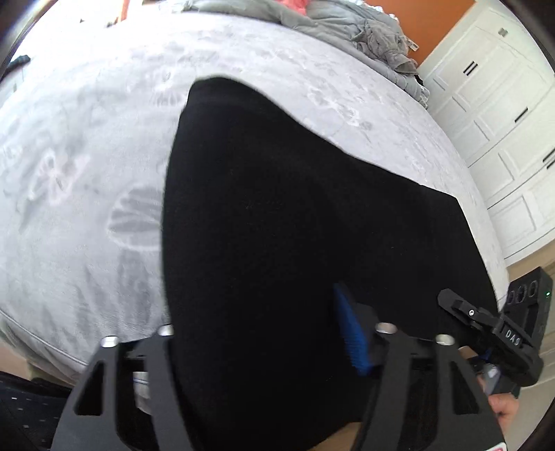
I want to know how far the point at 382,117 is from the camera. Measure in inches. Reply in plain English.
In camera coordinates, the point at 382,117 has a depth of 15.9 inches.
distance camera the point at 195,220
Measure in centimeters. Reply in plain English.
The point at 195,220 lies at roughly 9.6 centimeters from the camera.
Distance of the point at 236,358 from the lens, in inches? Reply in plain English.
Measured from the camera, the point at 236,358 is 2.9 inches away.
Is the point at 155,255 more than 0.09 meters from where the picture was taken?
yes
